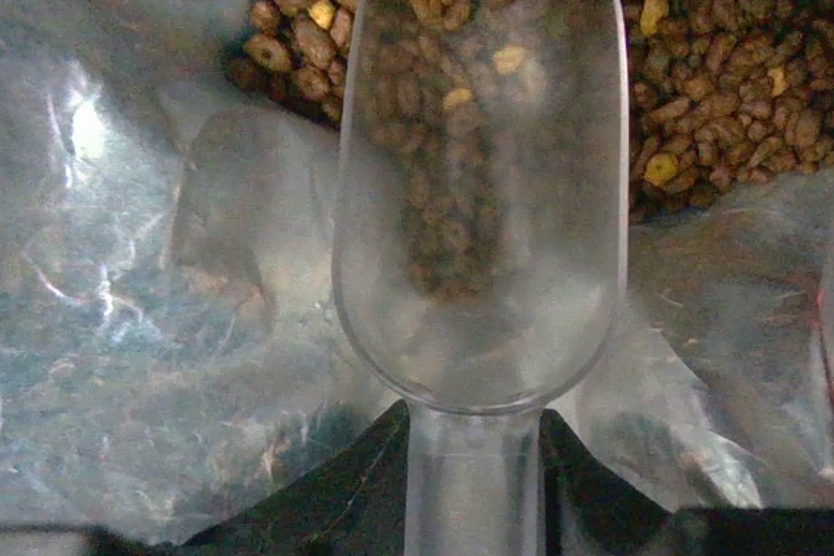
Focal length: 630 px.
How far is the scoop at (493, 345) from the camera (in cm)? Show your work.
True span ≈ 5.2 cm
Edge pixels: (352, 343), (601, 347)
Apparent span = √((601 − 352)² + (347 − 343)²) = 249 px
Depth = focal length × true span / apparent span = 630 × 5.2 / 249 = 13.2 cm
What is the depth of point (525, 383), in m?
0.130
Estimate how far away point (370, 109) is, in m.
0.132
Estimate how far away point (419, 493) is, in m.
0.128
